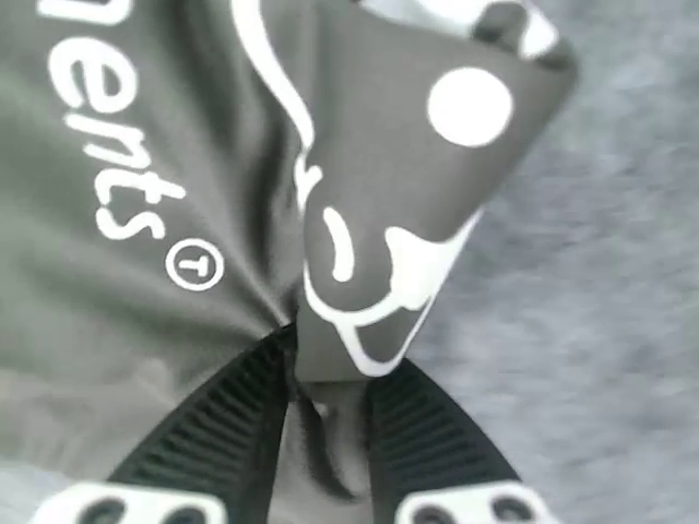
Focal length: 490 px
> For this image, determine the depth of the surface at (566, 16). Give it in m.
0.095 m or so.
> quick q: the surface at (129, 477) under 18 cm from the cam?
Yes.
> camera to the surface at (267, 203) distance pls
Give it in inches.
Depth: 4.5 in.
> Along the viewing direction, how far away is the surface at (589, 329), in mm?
Roughly 133 mm.
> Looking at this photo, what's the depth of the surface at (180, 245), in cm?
Close to 11.9 cm.
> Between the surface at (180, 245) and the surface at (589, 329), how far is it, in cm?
My estimate is 10.8 cm.
